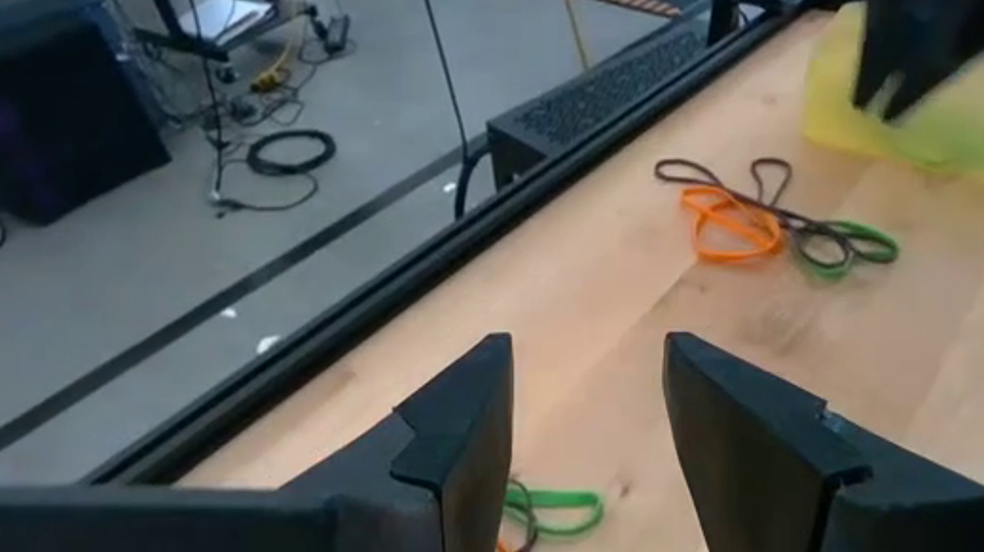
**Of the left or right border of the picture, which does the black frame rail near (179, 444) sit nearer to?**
left

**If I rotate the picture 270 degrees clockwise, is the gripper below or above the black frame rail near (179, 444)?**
above

